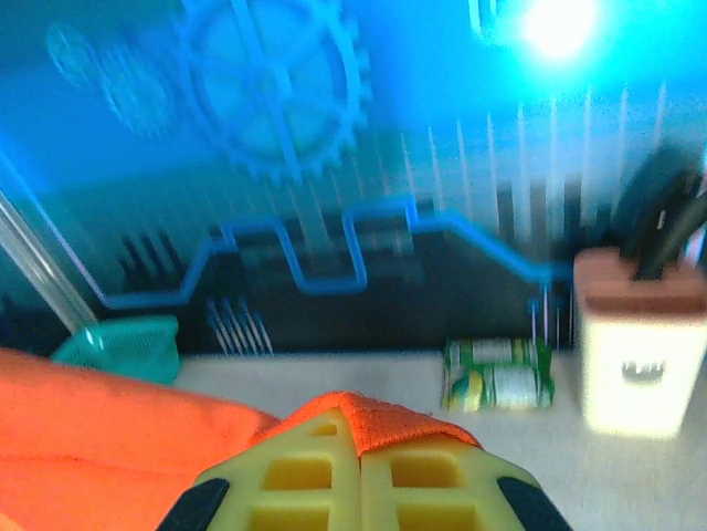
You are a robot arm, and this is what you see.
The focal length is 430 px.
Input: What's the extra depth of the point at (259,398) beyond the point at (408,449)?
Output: The point at (259,398) is farther by 71.1 cm.
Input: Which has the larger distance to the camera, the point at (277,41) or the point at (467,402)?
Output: Probably the point at (467,402).
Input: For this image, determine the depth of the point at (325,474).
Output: 7.1 cm, roughly.
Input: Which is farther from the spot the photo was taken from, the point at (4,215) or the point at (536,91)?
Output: the point at (4,215)
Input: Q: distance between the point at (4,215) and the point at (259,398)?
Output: Roughly 60.0 cm in a straight line.
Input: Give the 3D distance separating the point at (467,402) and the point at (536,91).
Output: About 43.4 cm apart.
